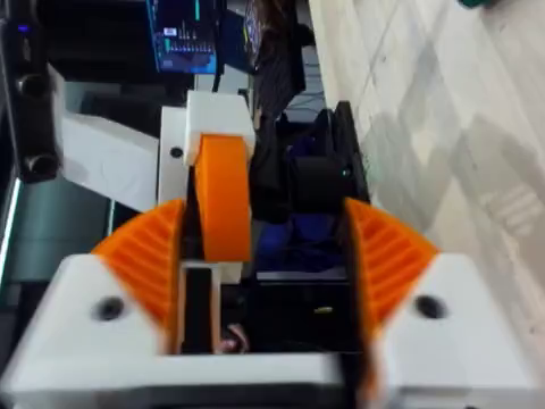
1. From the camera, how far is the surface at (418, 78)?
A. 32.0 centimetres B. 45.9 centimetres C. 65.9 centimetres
A. 32.0 centimetres
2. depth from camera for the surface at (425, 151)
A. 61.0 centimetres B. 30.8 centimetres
B. 30.8 centimetres
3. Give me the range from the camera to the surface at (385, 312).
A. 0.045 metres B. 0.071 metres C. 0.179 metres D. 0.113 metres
D. 0.113 metres
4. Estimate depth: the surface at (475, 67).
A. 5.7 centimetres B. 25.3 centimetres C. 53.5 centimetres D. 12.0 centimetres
B. 25.3 centimetres
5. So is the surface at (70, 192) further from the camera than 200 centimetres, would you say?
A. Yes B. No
A. Yes
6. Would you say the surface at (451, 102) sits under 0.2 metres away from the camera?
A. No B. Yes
A. No
